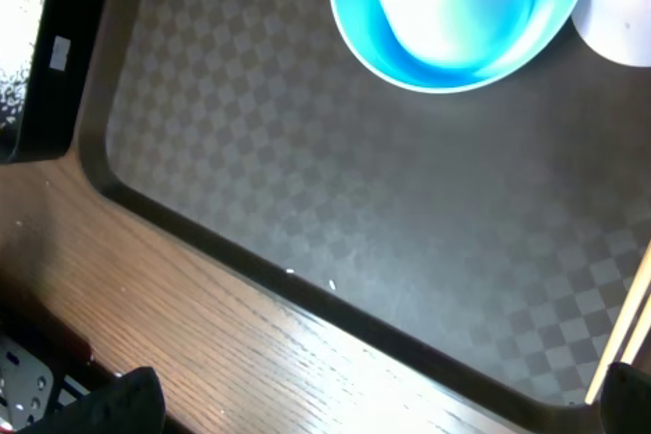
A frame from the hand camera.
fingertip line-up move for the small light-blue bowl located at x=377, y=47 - 0.1 inches to the right; 2.5 inches up.
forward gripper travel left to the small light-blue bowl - 7.0 inches.
